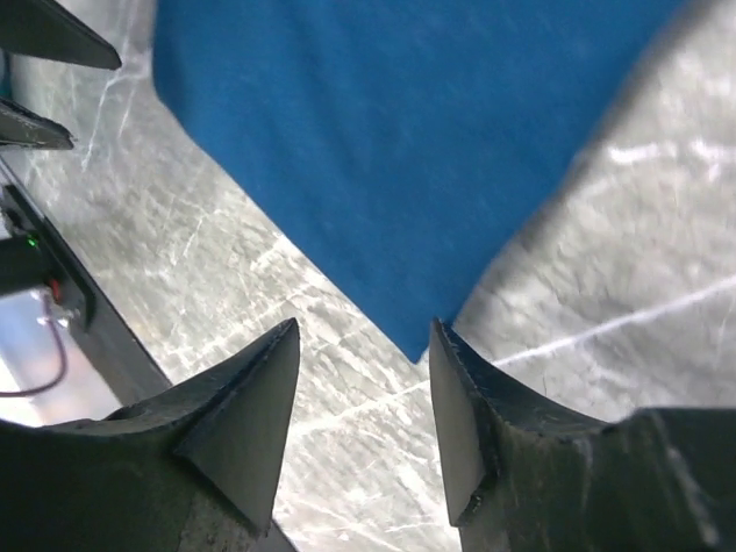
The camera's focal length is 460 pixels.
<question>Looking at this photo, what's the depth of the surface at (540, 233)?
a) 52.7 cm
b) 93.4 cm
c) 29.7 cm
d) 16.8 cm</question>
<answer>d</answer>
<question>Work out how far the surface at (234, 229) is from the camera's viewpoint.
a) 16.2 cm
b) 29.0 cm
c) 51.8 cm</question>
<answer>b</answer>
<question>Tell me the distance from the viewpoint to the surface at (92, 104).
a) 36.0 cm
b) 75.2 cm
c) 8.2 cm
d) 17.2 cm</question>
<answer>a</answer>
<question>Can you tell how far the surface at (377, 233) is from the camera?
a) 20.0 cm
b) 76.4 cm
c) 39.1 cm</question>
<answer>a</answer>
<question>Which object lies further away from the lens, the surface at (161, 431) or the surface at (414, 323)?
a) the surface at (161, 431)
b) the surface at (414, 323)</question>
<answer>b</answer>
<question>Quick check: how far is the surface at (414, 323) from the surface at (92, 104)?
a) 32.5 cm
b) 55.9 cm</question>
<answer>a</answer>
